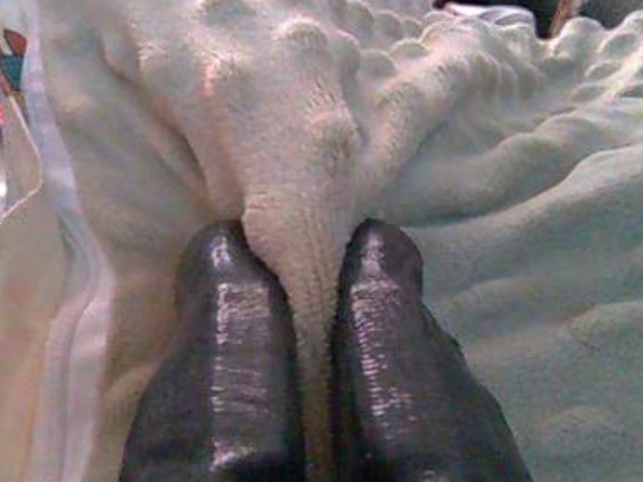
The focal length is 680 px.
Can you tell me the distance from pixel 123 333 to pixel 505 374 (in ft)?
0.182

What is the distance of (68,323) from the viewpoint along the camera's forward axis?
101 mm

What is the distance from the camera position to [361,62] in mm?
130

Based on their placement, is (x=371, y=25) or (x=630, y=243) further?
(x=371, y=25)

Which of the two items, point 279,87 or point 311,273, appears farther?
point 279,87

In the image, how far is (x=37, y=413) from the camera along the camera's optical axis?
3.67 inches

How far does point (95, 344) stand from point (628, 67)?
0.159 m

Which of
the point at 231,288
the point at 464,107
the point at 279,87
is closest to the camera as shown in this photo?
the point at 231,288

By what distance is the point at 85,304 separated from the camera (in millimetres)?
102

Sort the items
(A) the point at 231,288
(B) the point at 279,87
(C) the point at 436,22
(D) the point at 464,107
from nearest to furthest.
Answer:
1. (A) the point at 231,288
2. (B) the point at 279,87
3. (D) the point at 464,107
4. (C) the point at 436,22

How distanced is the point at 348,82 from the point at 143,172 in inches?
1.55

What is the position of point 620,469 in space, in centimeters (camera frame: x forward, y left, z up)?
(9.3, -3.8, -3.0)

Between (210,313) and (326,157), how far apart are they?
0.032 metres

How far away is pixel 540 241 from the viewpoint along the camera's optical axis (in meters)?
0.114

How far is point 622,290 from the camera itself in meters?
0.111

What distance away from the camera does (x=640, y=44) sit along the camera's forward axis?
0.653 ft

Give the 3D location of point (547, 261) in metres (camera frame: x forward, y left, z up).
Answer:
(0.113, -0.036, -0.003)

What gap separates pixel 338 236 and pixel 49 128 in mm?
64

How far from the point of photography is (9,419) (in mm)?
96

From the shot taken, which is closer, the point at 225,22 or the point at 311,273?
the point at 311,273

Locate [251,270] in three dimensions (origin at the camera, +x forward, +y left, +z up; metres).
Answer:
(0.079, 0.008, -0.003)

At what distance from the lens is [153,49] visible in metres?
0.110
